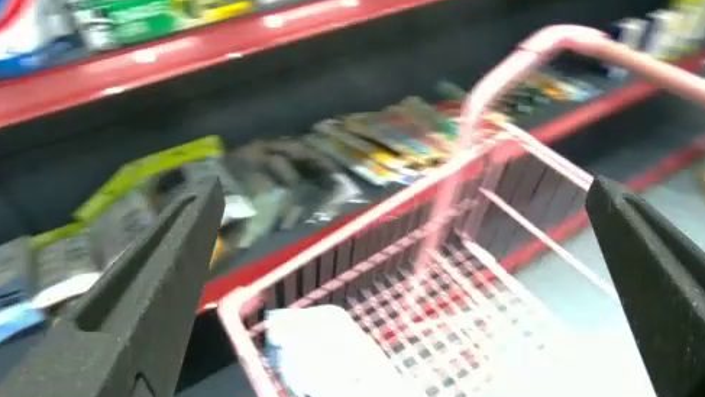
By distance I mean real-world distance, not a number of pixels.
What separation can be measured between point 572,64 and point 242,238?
0.999 m

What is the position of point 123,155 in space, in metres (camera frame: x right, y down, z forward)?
(-0.444, -0.082, 0.935)

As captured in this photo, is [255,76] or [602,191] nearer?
[602,191]

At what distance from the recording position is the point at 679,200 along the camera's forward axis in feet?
5.081

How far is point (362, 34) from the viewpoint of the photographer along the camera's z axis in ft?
3.470

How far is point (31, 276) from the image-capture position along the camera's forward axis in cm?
81.6

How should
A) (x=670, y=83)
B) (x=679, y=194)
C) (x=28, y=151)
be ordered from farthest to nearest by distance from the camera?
1. (x=679, y=194)
2. (x=28, y=151)
3. (x=670, y=83)

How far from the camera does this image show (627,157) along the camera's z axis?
1.543 meters

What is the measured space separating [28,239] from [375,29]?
0.813m

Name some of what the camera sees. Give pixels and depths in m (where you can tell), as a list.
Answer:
- white printed pack (324,370): 0.501 m
- cart (540,49)

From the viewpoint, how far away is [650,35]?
1209 millimetres

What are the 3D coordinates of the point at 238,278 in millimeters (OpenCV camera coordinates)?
(-203, 143, 846)

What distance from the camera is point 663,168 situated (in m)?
1.552

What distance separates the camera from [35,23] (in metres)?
0.510

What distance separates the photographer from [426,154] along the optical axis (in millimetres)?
1015

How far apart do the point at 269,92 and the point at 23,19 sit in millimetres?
550

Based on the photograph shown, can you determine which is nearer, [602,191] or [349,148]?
[602,191]

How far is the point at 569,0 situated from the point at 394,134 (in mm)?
732
